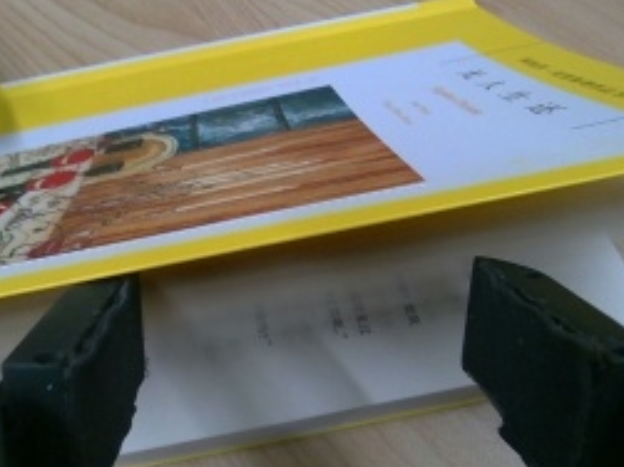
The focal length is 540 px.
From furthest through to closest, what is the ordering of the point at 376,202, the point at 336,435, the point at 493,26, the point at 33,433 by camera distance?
the point at 493,26
the point at 336,435
the point at 376,202
the point at 33,433

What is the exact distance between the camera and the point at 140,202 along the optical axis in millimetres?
131

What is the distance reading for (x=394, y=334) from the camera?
6.21 inches

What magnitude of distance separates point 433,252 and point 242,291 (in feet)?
0.198

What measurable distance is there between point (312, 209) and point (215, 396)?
6.4cm

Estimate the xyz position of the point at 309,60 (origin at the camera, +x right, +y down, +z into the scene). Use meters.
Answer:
(-0.001, -0.064, 0.206)

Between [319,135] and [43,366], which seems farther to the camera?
[319,135]

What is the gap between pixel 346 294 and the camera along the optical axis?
164 millimetres

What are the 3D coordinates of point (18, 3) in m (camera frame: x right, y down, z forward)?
(-0.137, -0.108, 0.243)

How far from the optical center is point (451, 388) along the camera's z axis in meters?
0.150

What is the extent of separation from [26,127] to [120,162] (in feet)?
0.185

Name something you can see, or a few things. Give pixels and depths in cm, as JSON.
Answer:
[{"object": "white pages", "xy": [329, 331], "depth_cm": 15.8}]

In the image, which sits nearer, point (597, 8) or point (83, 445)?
point (83, 445)

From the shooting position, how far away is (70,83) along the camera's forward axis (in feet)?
0.682

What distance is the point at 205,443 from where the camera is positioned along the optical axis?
0.141 meters

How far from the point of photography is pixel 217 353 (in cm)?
15.4

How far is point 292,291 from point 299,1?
0.139 m

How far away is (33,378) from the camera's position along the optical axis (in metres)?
0.058
